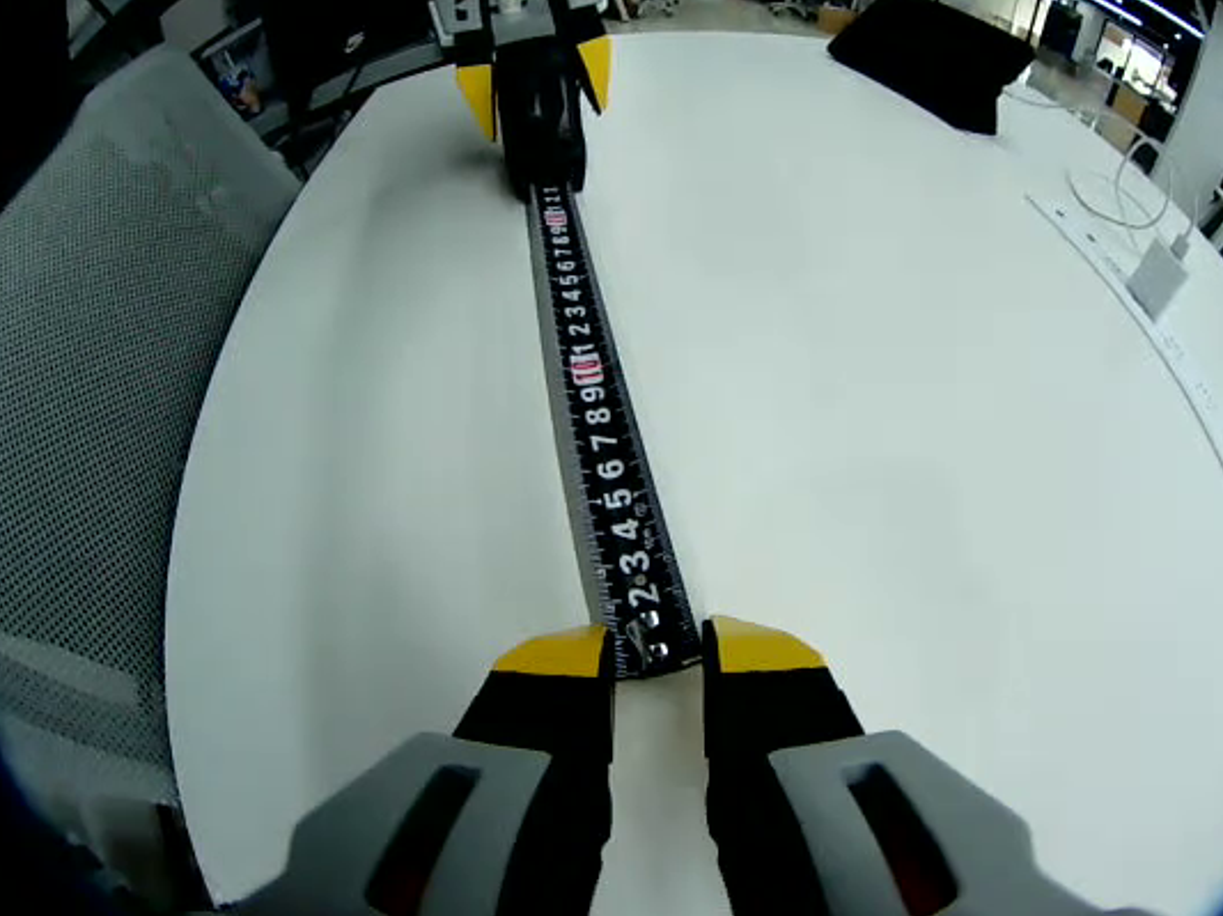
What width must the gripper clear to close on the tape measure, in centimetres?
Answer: 2.5 cm.
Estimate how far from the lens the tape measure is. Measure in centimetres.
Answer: 12.9 cm.
